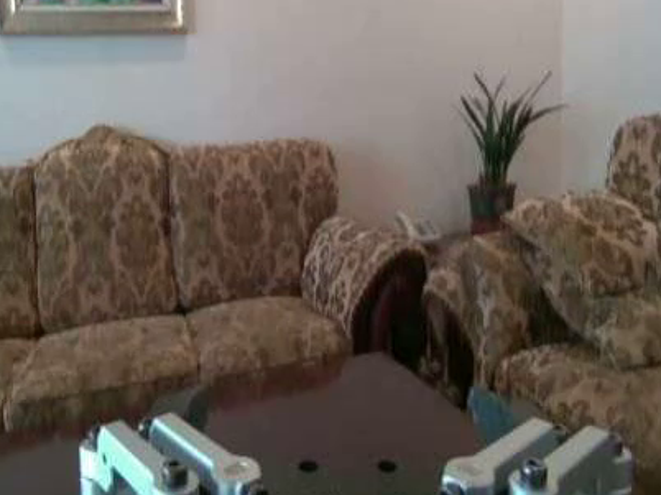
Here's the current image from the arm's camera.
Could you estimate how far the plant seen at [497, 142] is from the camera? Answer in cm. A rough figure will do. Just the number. 285
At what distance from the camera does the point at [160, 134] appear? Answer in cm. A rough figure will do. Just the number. 250
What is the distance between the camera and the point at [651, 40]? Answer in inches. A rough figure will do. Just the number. 107
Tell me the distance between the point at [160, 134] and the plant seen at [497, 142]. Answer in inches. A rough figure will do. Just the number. 68
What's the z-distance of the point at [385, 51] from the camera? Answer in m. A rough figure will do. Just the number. 2.86
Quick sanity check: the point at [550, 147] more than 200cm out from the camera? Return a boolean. true
